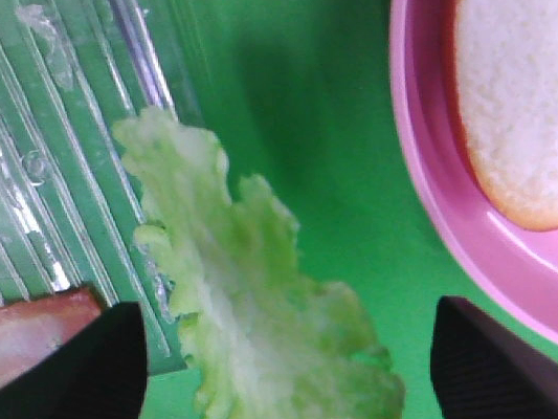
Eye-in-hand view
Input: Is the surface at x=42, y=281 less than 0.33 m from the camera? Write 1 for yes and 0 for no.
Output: 1
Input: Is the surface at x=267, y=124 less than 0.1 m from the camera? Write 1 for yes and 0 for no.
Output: 0
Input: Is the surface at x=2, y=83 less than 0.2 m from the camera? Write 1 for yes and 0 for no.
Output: 1
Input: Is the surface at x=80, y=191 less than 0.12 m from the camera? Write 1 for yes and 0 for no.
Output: 0
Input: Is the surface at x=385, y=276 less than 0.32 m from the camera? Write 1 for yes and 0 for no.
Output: 1
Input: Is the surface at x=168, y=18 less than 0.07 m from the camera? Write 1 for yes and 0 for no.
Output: 0
